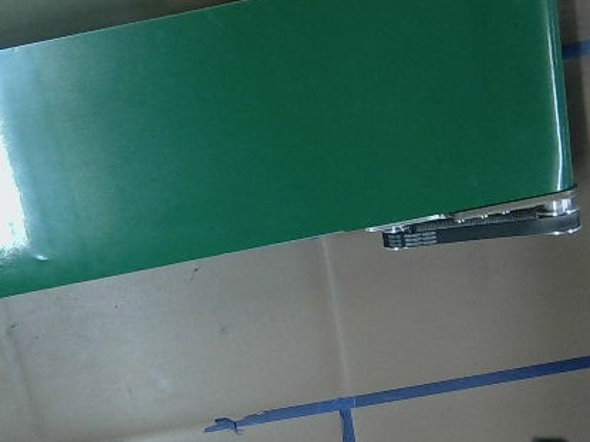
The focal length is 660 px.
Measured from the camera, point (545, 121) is 16.0 inches away.
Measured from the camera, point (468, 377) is 20.7 inches away.
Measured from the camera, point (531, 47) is 15.6 inches away.
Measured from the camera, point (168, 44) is 15.2 inches away.
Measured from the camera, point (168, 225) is 16.1 inches away.
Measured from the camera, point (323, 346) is 20.2 inches away.
